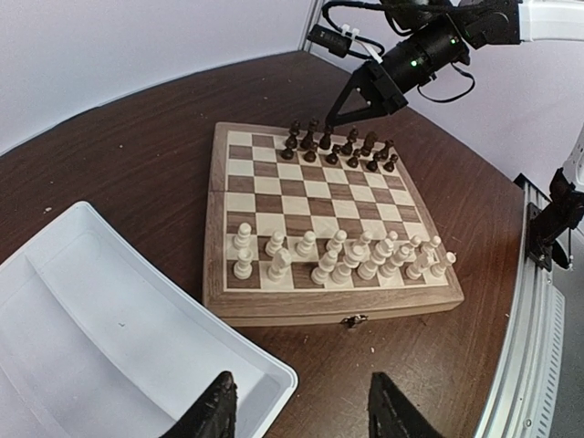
The point at (286,341) further away than the point at (308,171)? Answer yes or no. no
how much deeper in the frame is the point at (545,189) than the point at (372,73)
Reply in plain English. From the camera, the point at (545,189) is more distant than the point at (372,73) by 30.8 centimetres.
What's the camera depth reading for the point at (431,122)? Reply in plain English. As far as I can tell, the point at (431,122) is 67.0 centimetres from the camera.
closest to cam between the point at (213,70) and the point at (57,326)? Reply in plain English. Out of the point at (213,70) and the point at (57,326), closest to the camera is the point at (57,326).
In three-dimensional space, how far apart are the point at (308,171) and the point at (372,73)? Reply in plain English. The real-world distance between the point at (308,171) and the point at (372,73) is approximately 14.6 centimetres.
